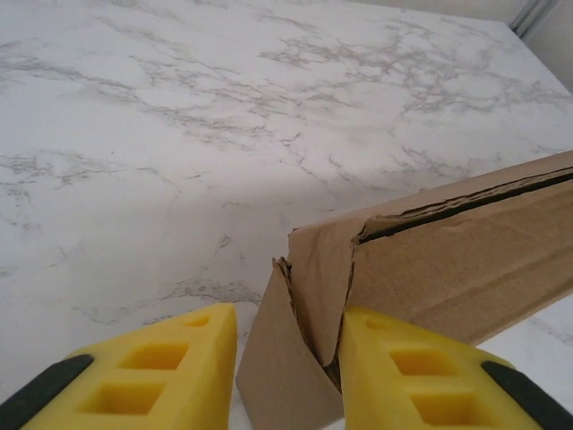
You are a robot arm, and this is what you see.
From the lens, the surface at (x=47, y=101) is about 328 mm away.
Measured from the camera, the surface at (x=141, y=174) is 309 mm away.
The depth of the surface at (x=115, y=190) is 295 mm.
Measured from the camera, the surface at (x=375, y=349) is 68 mm away.
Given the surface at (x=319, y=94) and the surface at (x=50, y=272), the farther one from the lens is the surface at (x=319, y=94).
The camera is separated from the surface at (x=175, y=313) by 254 mm.
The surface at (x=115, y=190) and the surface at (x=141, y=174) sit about 26 mm from each other.
